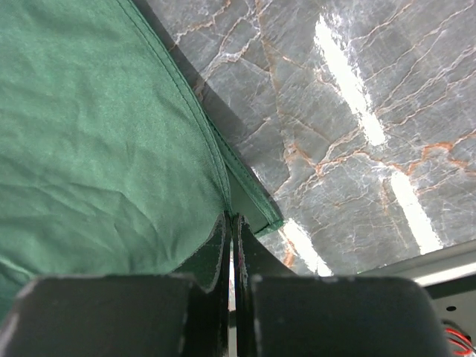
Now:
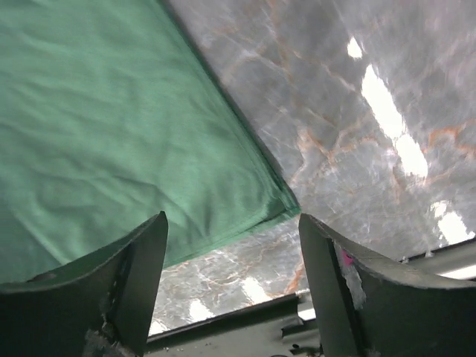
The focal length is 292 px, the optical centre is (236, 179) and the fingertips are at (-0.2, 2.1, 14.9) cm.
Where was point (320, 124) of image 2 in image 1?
[308, 135]
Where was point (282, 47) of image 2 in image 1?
[268, 49]
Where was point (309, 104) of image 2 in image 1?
[297, 114]
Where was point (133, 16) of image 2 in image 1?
out of view
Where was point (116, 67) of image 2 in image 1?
[60, 54]
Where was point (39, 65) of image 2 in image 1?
out of view
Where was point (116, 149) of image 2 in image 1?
[69, 152]
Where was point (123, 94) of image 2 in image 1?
[72, 87]
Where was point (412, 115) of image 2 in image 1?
[408, 128]
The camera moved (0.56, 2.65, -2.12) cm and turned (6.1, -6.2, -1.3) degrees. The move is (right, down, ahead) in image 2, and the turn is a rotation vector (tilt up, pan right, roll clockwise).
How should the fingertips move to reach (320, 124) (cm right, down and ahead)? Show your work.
Match in image 1: (308, 135)
Lens distortion: small
Without the rotation = (308, 135) rotated by (-6.1, 6.2, 1.3) degrees = (342, 168)
Disparity in y = 168 - 124 = 44 px
Pixels from centre = 168 - 179 = -11 px
Depth = (focal length × move down - pixels from centre × move ahead) / disparity = (292 × 2.65 - (-11) × (-2.12)) / 44 = (773.8 - 23.32) / 44 = 750.48 / 44 = 17.1 cm
Right of the camera = (x - centre x) × depth / focal length = (320 - 236) × 17.1 / 292 = 4.9 cm
Down from the camera = (y - centre y) × depth / focal length = (124 - 179) × 17.1 / 292 = -3.2 cm
From the fingertips = (right, down, depth) - fingertips = (4.9, -3.2, 17.1) - (-0.2, 2.1, 14.9) = (5.1, -5.3, 2.2) cm
Between the fingers? no
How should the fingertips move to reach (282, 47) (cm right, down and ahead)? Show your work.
Match in image 1: (268, 49)
Lens distortion: small
Without the rotation = (268, 49) rotated by (-6.1, 6.2, 1.3) degrees = (301, 84)
Disparity in y = 84 - 47 = 37 px
Pixels from centre = 84 - 179 = -95 px
Depth = (focal length × move down - pixels from centre × move ahead) / disparity = (292 × 2.65 - (-95) × (-2.12)) / 37 = (773.8 - 201.4) / 37 = 572.4 / 37 = 15.5 cm
Right of the camera = (x - centre x) × depth / focal length = (282 - 236) × 15.5 / 292 = 2.4 cm
Down from the camera = (y - centre y) × depth / focal length = (47 - 179) × 15.5 / 292 = -7.0 cm
From the fingertips = (right, down, depth) - fingertips = (2.4, -7.0, 15.5) - (-0.2, 2.1, 14.9) = (2.6, -9.1, 0.6) cm
Between the fingers? no
